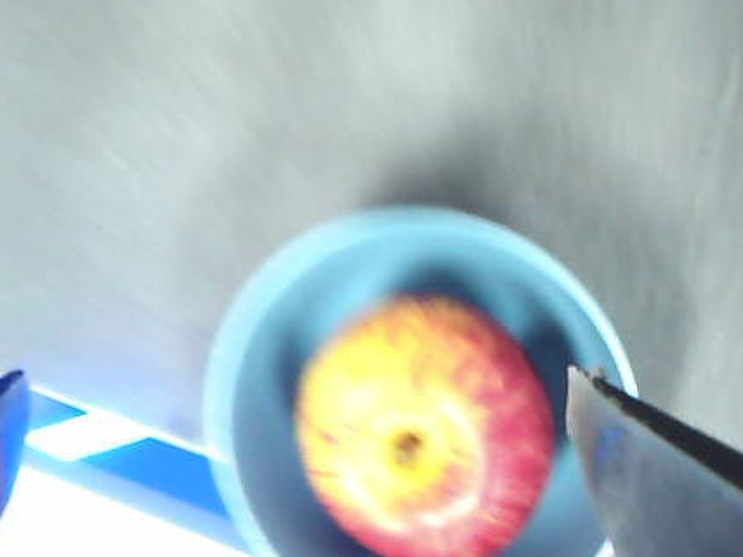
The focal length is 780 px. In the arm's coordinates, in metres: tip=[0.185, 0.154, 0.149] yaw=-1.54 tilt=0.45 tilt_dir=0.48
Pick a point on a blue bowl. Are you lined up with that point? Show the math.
Blue bowl: at (254, 471)
Spot straight below the gripper: (369, 345)
Gap right in the picture ≈ -0.037 m
Gap up in the picture ≈ -0.041 m
Picture right, in the arm's axes = (cos(yaw), sin(yaw)) = (cos(-1.54), sin(-1.54)) = (0.031, -1.000)
Picture up, in the arm's axes = (-sin(yaw), cos(yaw)) = (1.000, 0.031)
Move = gap right × picture right + gap up × picture up = -0.037 × (0.031, -1.000) + (-0.041) × (1.000, 0.031) = (-0.042, 0.036) m
Goal = tip + move = (0.185, 0.154) + (-0.042, 0.036) = (0.143, 0.190) m
Distance to move = √((-0.042)² + 0.036²) = 0.055 m
Lined up (within 0.02 m)? 0.055 ≥ 0.02, so no
